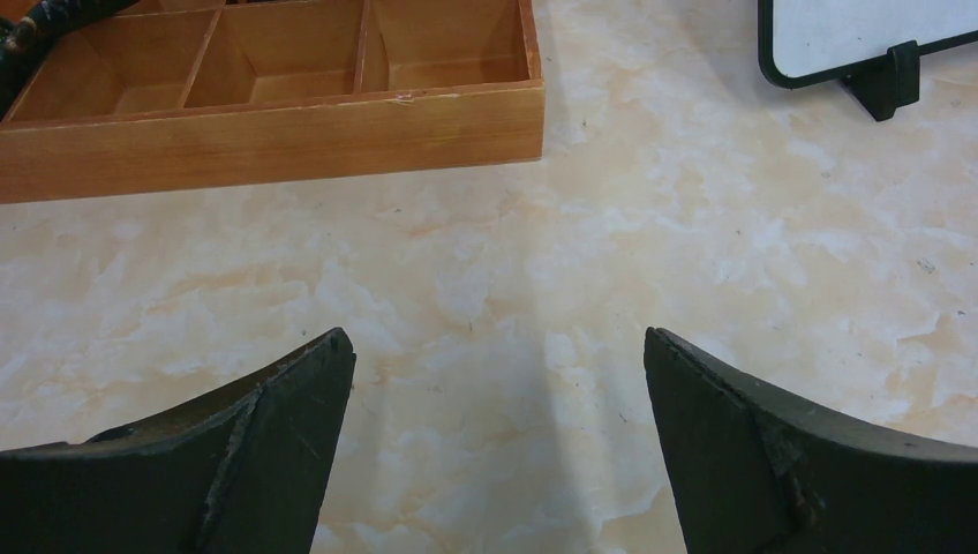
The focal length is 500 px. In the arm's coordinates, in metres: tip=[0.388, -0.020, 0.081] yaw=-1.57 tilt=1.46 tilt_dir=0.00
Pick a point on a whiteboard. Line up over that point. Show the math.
Whiteboard: at (829, 34)
Going straight down, the gripper lands at: (508, 410)
Error right in the picture ~ 0.170 m
Error up in the picture ~ 0.175 m
Picture right, in the arm's axes = (cos(yaw), sin(yaw)) = (cos(-1.57), sin(-1.57)) = (0.001, -1.000)
Picture up, in the arm's axes = (-sin(yaw), cos(yaw)) = (1.000, 0.001)
Move = error right * picture right + error up * picture up = 0.170 * (0.001, -1.000) + 0.175 * (1.000, 0.001) = (0.175, -0.170) m
Goal = tip + move = (0.388, -0.020) + (0.175, -0.170) = (0.563, -0.190) m
Distance to move = sqrt(0.175**2 + (-0.170)**2) = 0.244 m
Already lined up (within 0.02 m)? 0.244 >= 0.02, so no
